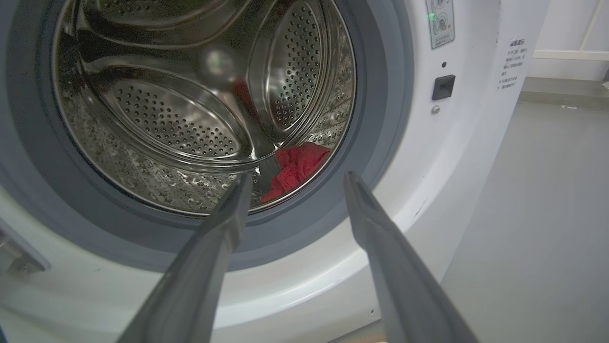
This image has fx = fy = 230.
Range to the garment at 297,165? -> 469mm.
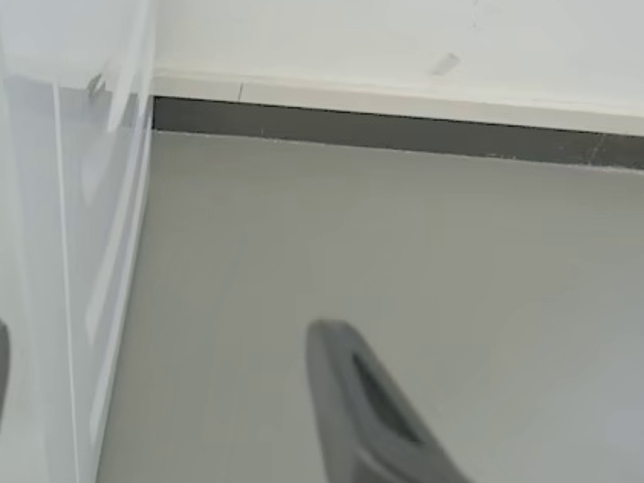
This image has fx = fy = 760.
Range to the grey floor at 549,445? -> 629mm.
